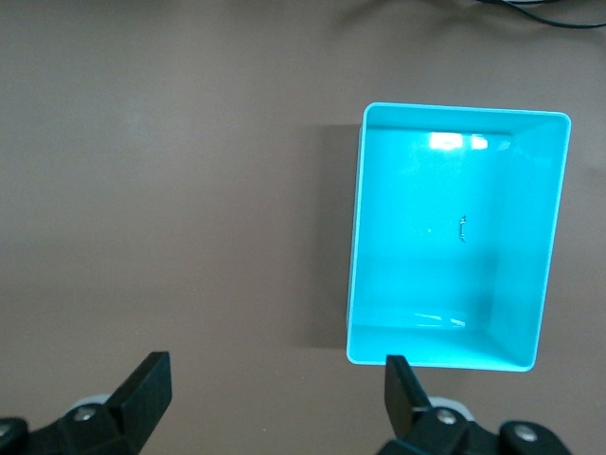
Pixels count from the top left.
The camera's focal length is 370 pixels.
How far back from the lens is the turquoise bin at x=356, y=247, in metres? The depth is 0.444 metres.
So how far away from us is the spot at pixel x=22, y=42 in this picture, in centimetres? Maybe 50.9 centimetres.
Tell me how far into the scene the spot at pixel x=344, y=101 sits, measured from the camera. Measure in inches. I'd estimate 20.3 inches.
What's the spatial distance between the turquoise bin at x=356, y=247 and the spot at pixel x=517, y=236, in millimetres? 233 millimetres
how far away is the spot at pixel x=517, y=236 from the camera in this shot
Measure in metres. 0.495 metres or so.
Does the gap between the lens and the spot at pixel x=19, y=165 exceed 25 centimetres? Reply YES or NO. YES
